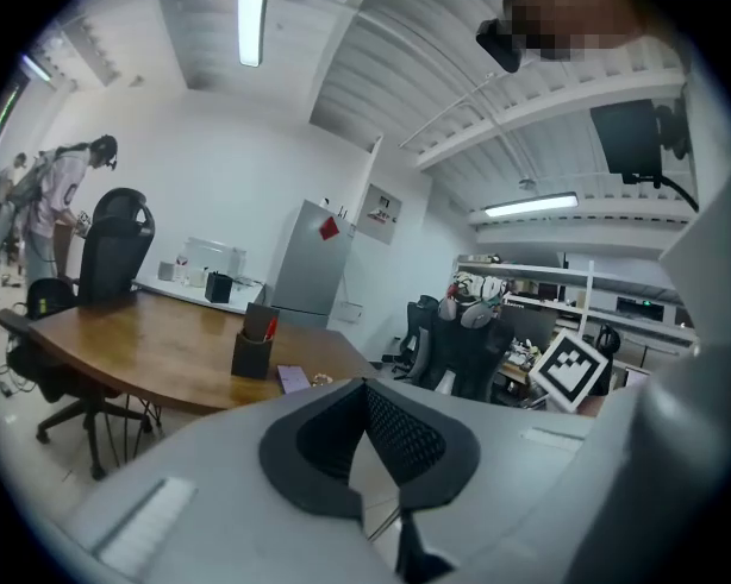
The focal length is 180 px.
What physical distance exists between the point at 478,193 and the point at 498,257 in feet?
3.544

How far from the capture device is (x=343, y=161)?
6.059ft

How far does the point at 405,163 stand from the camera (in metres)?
2.037

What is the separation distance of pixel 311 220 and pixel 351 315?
3.719 feet

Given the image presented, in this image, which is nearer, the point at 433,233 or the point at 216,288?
the point at 216,288

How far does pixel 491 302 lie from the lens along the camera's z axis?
776mm

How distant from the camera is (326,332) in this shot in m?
0.876

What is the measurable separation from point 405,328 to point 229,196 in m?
2.631

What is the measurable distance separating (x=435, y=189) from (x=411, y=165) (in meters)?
0.671

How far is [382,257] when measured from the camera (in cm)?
209.7

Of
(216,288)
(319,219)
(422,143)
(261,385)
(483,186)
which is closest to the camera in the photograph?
(261,385)

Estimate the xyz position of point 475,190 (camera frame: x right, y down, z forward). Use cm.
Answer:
(173.6, -160.1, 236.6)

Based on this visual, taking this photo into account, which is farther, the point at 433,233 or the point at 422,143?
the point at 433,233

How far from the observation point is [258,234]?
1.580 meters

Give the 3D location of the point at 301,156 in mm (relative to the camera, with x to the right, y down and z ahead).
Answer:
(-690, -1481, 1627)

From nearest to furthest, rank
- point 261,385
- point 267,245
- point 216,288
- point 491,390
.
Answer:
point 261,385 → point 216,288 → point 491,390 → point 267,245

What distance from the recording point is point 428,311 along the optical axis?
1845 millimetres

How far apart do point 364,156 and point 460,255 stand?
7.380 ft

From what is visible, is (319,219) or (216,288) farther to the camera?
(319,219)

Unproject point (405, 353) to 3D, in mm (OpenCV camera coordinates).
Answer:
(475, 738, 2046)

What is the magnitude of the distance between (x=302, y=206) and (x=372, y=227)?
0.929m

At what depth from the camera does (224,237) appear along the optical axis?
4.676 feet

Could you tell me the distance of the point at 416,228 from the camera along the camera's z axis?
7.402 feet
